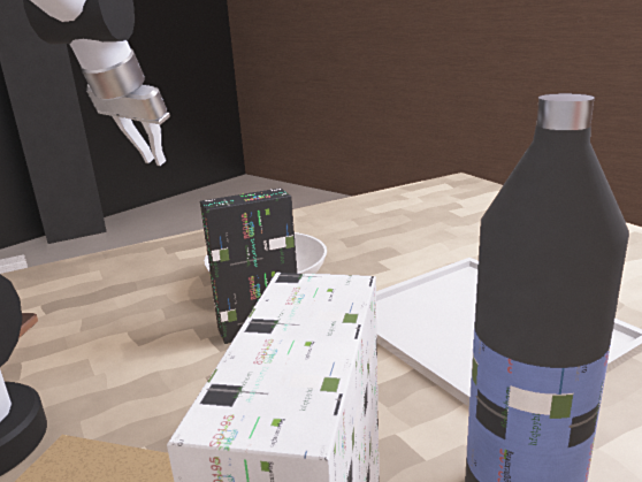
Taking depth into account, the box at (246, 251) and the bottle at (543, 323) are 38cm apart.
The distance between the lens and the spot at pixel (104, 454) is 42cm.
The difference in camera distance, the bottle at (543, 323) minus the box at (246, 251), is -31cm.
